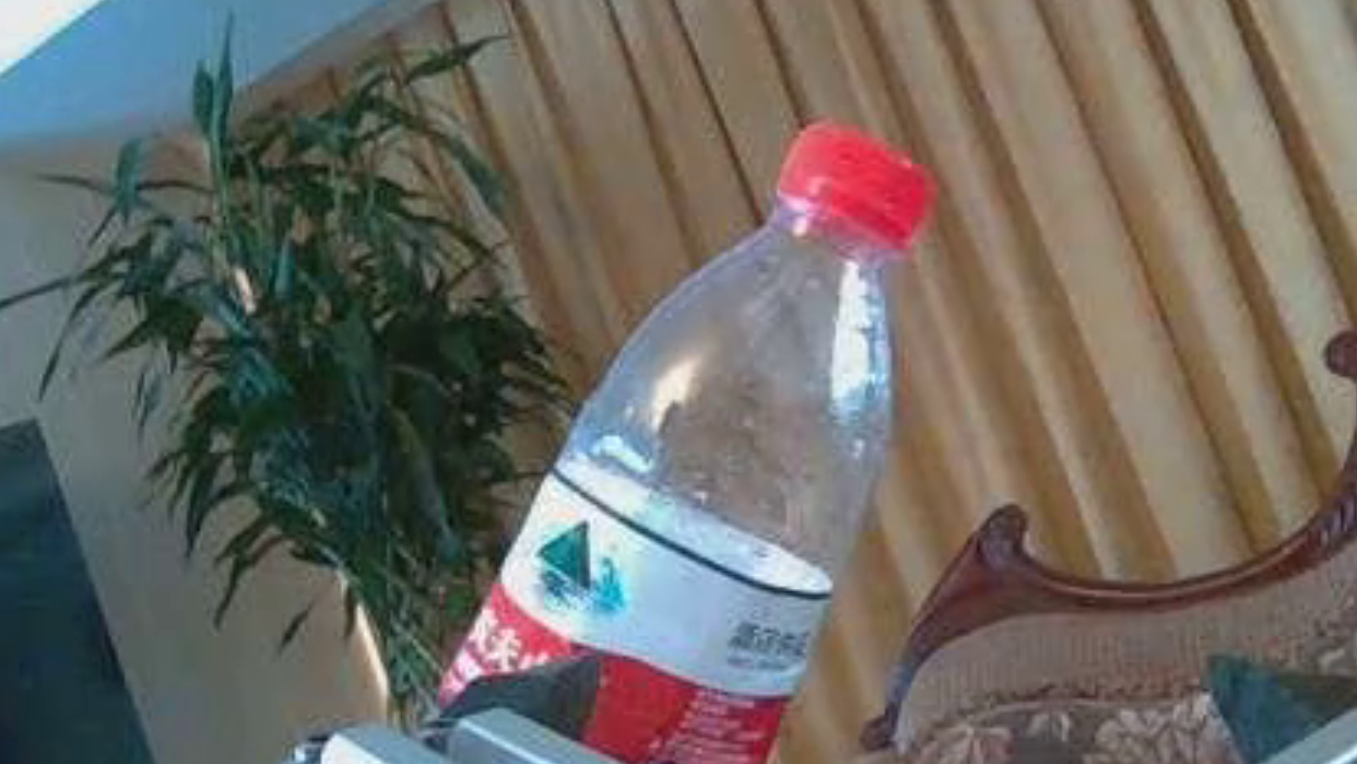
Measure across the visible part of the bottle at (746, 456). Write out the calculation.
Real span ≈ 6.0 cm
Edge pixels: (595, 390), (862, 507)
Apparent span = √((862 - 595)² + (507 - 390)²) = 292 px
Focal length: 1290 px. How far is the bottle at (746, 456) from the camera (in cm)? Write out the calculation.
Depth = focal length · real span / apparent span = 1290 · 6.0 / 292 = 26.5 cm
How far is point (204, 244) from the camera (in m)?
2.244
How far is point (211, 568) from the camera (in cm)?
276.3
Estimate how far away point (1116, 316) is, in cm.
238.1
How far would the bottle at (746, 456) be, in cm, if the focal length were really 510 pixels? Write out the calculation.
Depth = focal length · real span / apparent span = 510 · 6.0 / 292 = 10.5 cm
